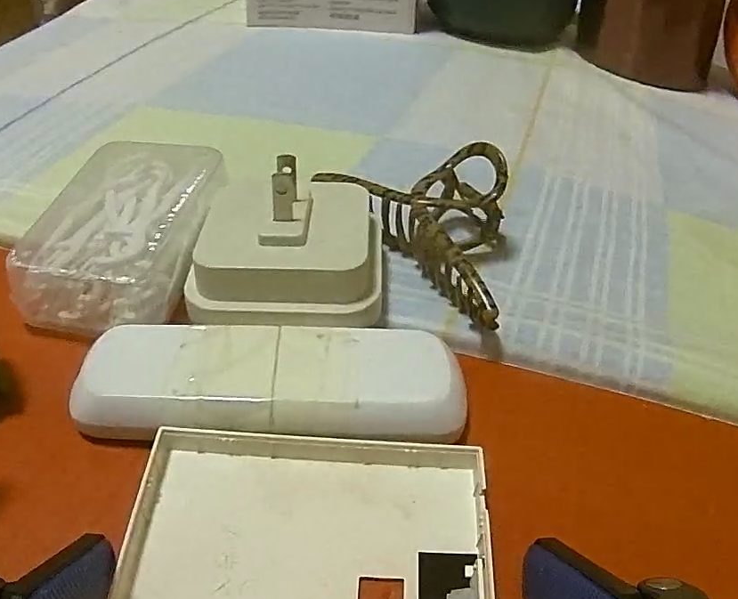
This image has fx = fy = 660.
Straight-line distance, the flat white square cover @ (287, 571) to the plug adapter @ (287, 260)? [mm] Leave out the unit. 93
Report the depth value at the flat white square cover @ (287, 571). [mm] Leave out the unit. 147
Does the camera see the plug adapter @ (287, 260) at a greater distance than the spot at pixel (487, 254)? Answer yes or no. No.
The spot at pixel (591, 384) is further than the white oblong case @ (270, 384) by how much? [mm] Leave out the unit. 28
